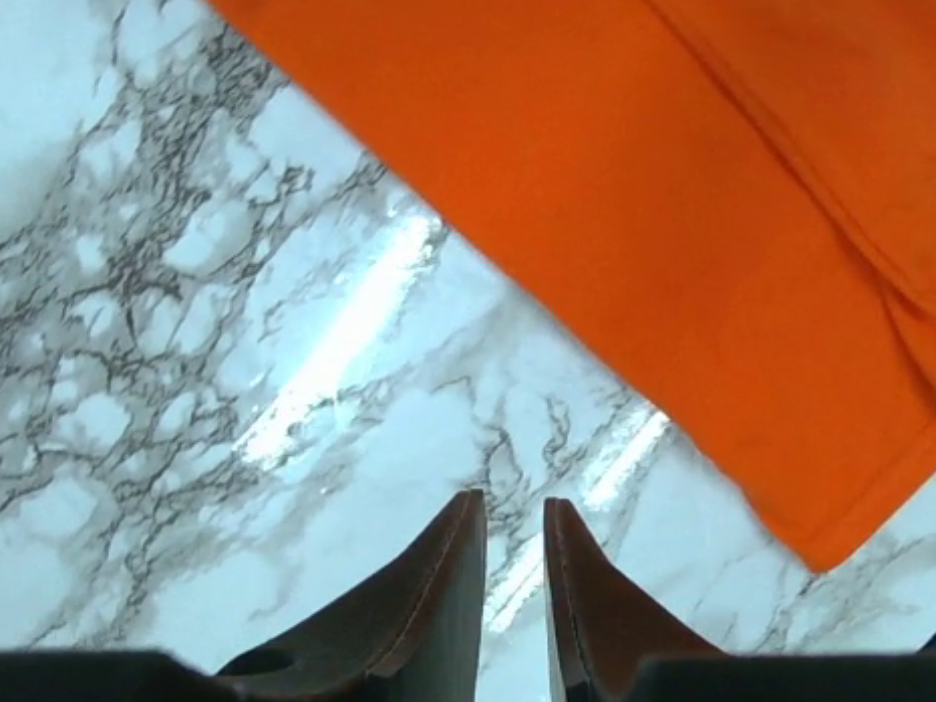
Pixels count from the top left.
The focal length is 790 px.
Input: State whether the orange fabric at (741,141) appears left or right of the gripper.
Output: Right
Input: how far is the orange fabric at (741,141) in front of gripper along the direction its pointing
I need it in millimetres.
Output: About 203 mm
